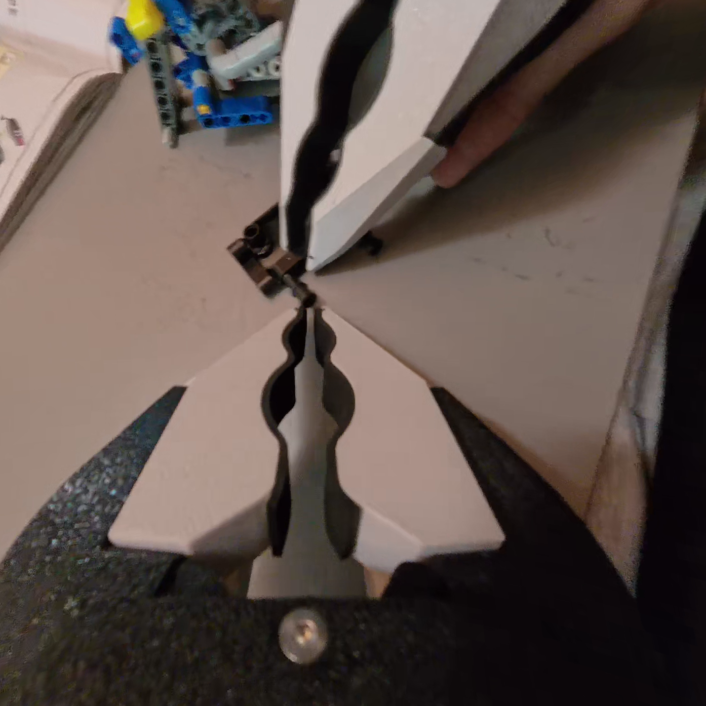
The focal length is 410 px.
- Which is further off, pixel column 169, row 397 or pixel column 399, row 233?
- Pixel column 399, row 233
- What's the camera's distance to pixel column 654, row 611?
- Approx. 13.3 cm
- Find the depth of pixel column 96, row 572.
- Approx. 5.6 cm
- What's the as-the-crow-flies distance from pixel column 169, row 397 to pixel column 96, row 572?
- Approx. 4.0 cm
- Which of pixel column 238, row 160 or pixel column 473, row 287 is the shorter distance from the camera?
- Pixel column 473, row 287
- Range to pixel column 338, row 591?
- Approx. 13.2 cm
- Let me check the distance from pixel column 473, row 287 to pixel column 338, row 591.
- Approx. 11.4 cm
